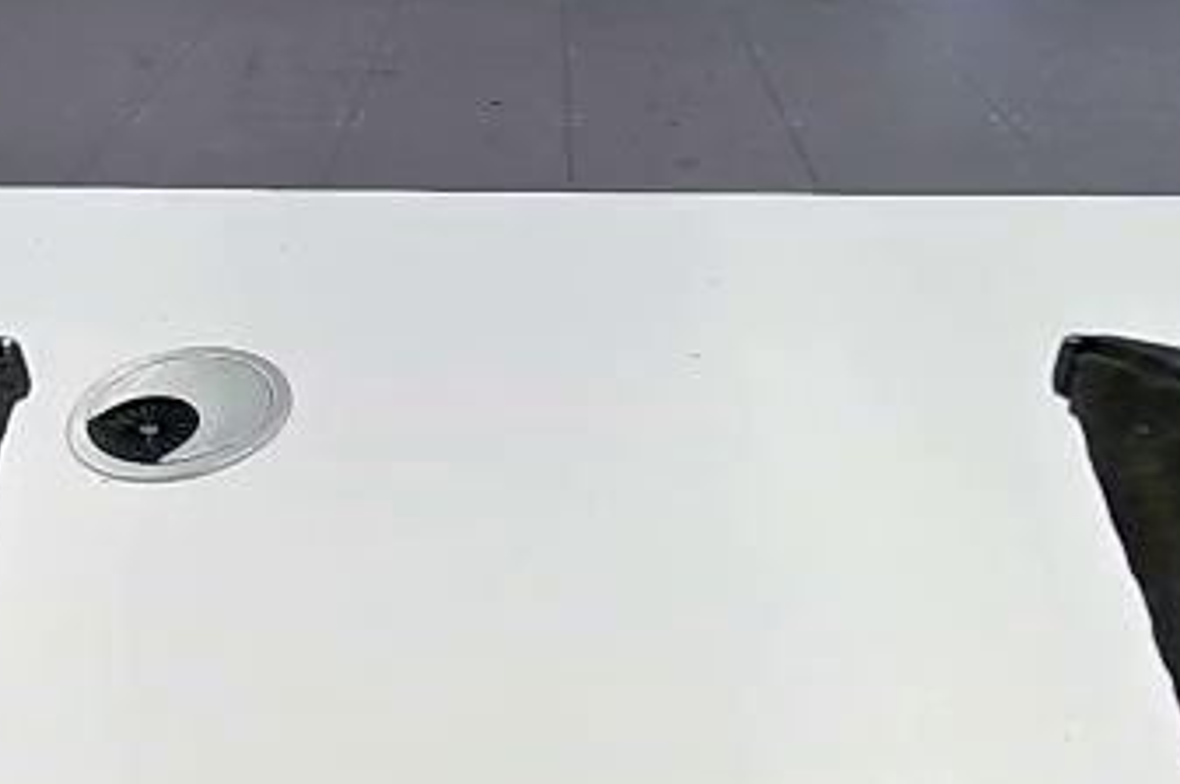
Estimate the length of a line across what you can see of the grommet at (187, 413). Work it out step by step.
Actual span ≈ 5.9 cm
Edge pixels: (67, 432), (288, 398)
Apparent span = sqrt((288 - 67)^2 + (432 - 398)^2) = 224 px
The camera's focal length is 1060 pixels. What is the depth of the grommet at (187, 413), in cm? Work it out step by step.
Distance = focal length * actual span / apparent span = 1060 * 5.9 / 224 = 27.9 cm
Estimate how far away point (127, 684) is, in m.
0.22
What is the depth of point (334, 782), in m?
0.20
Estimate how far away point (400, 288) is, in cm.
35.3
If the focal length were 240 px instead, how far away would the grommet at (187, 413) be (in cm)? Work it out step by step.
Distance = focal length * actual span / apparent span = 240 * 5.9 / 224 = 6.3 cm
